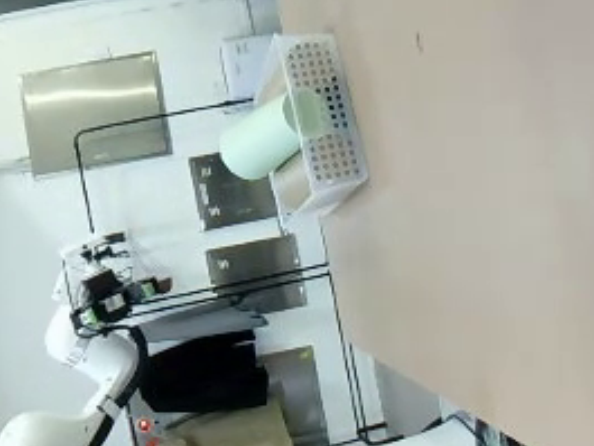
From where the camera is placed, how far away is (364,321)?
1.166 metres

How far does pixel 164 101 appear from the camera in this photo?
167.68 inches

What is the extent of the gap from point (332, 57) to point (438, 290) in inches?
14.45

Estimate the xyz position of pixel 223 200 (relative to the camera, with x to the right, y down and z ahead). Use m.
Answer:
(-0.389, -0.118, 4.292)

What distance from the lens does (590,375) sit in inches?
20.57

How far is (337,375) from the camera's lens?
4.317 meters

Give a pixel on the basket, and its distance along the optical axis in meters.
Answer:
(317, 131), 0.943 meters

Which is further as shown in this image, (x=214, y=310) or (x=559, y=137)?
(x=214, y=310)

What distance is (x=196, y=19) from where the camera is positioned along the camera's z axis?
4303 mm

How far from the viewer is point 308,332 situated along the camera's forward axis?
4.300 m

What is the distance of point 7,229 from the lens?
409.7cm

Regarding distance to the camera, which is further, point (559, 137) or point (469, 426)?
point (469, 426)

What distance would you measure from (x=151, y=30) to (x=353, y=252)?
134.22 inches

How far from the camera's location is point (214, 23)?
431.8cm

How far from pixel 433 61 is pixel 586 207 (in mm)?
248

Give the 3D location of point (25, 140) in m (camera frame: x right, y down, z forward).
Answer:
(-1.427, -0.441, 4.128)

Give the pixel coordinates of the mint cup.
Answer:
(263, 142)

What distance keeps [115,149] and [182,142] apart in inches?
14.07

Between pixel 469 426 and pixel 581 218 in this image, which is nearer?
pixel 581 218
